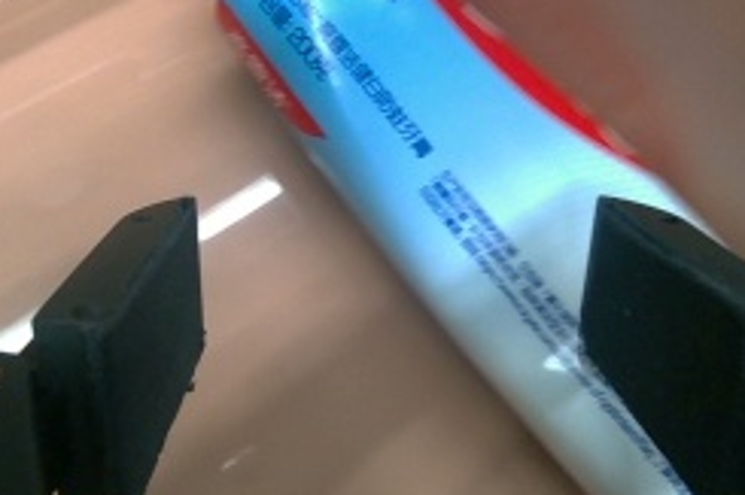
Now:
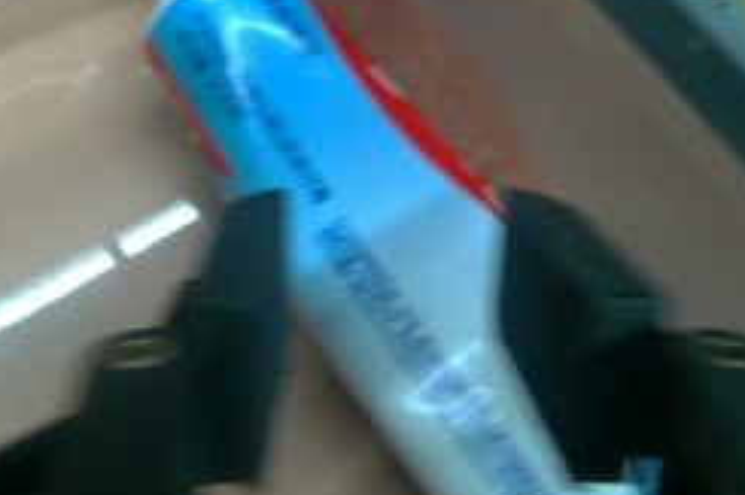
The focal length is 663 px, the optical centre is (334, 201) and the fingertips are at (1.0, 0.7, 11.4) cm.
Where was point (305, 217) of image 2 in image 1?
[406, 174]
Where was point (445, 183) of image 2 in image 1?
[558, 128]
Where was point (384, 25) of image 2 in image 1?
out of view
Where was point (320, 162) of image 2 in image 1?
[416, 114]
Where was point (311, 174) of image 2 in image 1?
[408, 127]
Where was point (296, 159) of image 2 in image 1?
[393, 110]
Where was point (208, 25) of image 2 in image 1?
out of view
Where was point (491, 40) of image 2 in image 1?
out of view
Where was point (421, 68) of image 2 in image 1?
[524, 2]
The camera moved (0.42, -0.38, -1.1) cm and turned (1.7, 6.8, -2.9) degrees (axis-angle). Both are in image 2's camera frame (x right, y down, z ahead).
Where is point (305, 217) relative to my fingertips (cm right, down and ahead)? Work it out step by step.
Same point in image 1: (406, 174)
Lens distortion: small
Without the rotation = (406, 174) rotated by (-1.7, -6.8, 2.9) degrees = (328, 195)
Parallax in x = 328 - 305 = 23 px
Pixels from centre = 328 - 334 = -6 px
Depth = (focal length × move right - pixels from centre × move ahead) / parallax = (663 × 0.42 - (-6) × (-1.1)) / 23 = (278.46 - 6.6) / 23 = 271.86 / 23 = 11.8 cm
Right of the camera = (x - centre x) × depth / focal length = (305 - 334) × 11.8 / 663 = -0.5 cm
Down from the camera = (y - centre y) × depth / focal length = (217 - 201) × 11.8 / 663 = 0.3 cm
From the fingertips = (right, down, depth) - fingertips = (-0.5, 0.3, 11.8) - (1.0, 0.7, 11.4) = (-1.5, -0.4, 0.4) cm
Between the fingers? maybe
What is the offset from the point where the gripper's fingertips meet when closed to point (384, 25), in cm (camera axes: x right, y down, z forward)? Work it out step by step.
Same point in image 1: out of view, so can't triangulate
Depth by eye ≈ 14.1 cm
Right of the camera = (x - centre x) × depth / focal length = (384 - 334) × 14.1 / 663 = 1.1 cm
Down from the camera = (y - centre y) × depth / focal length = (25 - 201) × 14.1 / 663 = -3.7 cm
From the fingertips = (right, down, depth) - fingertips = (1.1, -3.7, 14.1) - (1.0, 0.7, 11.4) = (0.1, -4.4, 2.7) cm
Between the fingers? no
